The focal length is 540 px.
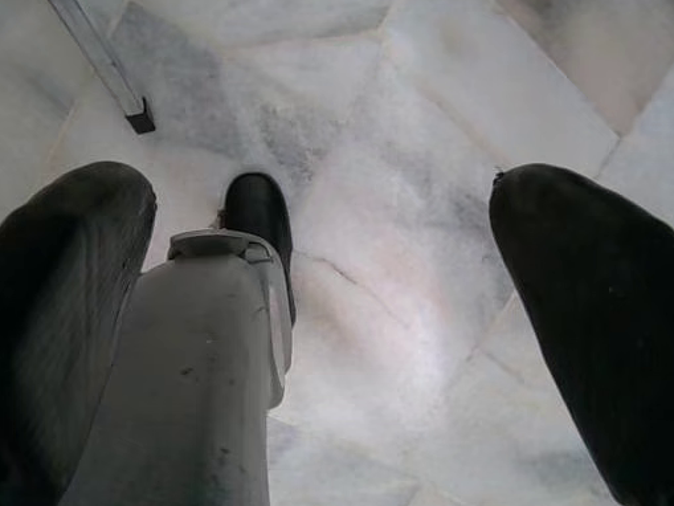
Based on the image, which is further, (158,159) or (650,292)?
(158,159)

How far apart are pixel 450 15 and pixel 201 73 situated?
284 millimetres

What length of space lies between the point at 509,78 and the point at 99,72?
0.436 m

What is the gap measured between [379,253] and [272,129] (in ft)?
0.624

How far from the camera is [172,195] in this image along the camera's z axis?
1.987 feet

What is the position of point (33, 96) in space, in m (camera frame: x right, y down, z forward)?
(-0.336, -0.174, 0.573)

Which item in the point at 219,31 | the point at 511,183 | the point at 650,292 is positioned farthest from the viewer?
the point at 219,31

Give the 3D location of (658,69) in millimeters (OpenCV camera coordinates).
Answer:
(371, -212, 630)

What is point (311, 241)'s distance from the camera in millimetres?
629

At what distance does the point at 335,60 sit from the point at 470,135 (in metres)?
0.177

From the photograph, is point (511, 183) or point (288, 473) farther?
point (288, 473)

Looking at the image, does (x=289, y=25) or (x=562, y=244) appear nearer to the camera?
(x=562, y=244)

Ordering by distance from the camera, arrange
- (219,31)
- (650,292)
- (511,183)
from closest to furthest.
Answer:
(650,292) < (511,183) < (219,31)

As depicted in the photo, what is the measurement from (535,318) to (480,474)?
687 mm

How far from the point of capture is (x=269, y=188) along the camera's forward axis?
60.3cm

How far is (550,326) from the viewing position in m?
0.087

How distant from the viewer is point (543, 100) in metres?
0.622

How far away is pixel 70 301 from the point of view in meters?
0.066

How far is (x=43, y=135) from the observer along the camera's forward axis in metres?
0.581

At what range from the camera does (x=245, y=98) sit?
23.32 inches

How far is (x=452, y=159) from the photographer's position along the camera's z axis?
0.624m

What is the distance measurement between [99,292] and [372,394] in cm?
62.1

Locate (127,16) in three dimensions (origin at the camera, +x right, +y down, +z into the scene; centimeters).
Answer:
(-22.8, -25.7, 56.5)
